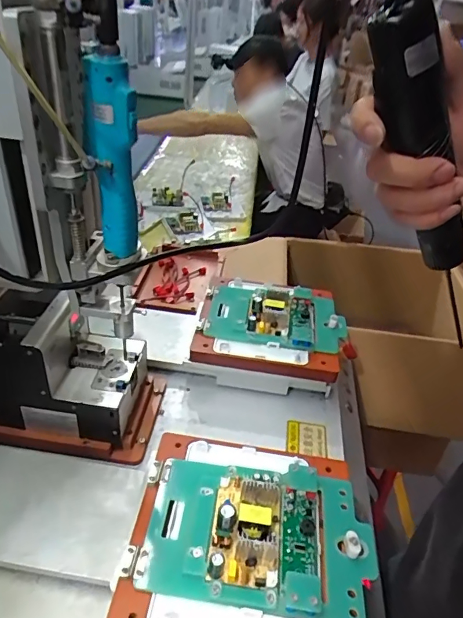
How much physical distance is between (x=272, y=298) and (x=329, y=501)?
323 mm

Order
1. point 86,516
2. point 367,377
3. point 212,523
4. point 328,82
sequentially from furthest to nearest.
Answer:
1. point 328,82
2. point 367,377
3. point 86,516
4. point 212,523

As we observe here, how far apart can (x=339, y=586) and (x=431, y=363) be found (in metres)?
0.632

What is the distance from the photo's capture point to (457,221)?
35.7cm

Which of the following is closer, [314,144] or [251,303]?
[251,303]

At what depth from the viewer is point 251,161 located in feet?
6.145

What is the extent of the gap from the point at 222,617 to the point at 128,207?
0.362 meters

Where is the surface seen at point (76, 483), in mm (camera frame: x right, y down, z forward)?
(-168, 189, 483)

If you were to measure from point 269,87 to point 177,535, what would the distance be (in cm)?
161.1

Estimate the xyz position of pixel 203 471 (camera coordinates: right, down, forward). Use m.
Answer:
(-0.029, 0.164, 0.456)

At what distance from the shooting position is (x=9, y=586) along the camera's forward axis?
1.339 ft

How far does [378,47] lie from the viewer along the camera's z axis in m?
0.297

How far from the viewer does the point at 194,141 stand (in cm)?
183.4

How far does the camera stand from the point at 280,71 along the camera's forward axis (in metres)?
1.694

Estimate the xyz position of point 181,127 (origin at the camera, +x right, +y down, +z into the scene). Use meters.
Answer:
(-0.176, -0.628, 1.635)

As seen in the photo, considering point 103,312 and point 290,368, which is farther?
point 290,368

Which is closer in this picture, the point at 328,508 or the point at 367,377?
the point at 328,508

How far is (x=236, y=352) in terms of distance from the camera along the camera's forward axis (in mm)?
627

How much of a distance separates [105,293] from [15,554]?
0.901 ft

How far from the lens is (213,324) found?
657 millimetres

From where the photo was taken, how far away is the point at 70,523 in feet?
1.461

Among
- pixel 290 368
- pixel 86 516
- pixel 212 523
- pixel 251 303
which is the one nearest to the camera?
pixel 212 523

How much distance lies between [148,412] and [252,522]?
9.56 inches
